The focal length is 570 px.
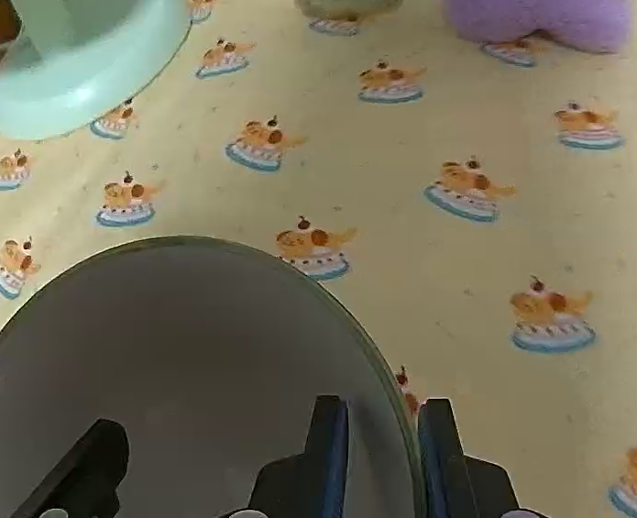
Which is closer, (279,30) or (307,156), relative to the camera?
(307,156)

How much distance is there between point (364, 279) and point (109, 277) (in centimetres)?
13.9

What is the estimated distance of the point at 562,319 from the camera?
0.755 ft

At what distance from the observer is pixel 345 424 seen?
4.23 inches

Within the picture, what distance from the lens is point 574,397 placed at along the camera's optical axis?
21.2cm

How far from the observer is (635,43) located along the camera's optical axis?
30.8cm

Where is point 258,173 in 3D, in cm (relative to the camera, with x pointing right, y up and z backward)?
(-3.3, 4.6, -30.1)

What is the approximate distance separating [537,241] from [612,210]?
0.148 feet

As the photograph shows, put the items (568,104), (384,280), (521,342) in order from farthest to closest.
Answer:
(568,104)
(384,280)
(521,342)

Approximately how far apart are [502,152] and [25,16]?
0.339 metres

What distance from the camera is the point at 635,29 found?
0.315 m

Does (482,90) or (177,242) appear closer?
(177,242)

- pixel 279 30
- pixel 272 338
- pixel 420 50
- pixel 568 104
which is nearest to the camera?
pixel 272 338

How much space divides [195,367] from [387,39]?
10.53 inches

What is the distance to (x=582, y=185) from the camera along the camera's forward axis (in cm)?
26.1

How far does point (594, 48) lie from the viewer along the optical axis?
0.994ft

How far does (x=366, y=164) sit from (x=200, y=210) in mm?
91

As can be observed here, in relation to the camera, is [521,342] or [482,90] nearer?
[521,342]

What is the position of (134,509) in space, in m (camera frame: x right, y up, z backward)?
(-0.057, -0.075, -0.153)

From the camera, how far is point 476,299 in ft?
0.797

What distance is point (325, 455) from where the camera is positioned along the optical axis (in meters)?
0.094

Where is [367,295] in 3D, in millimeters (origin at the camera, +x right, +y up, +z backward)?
(22, -16, -253)

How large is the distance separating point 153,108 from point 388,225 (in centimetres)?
17.9
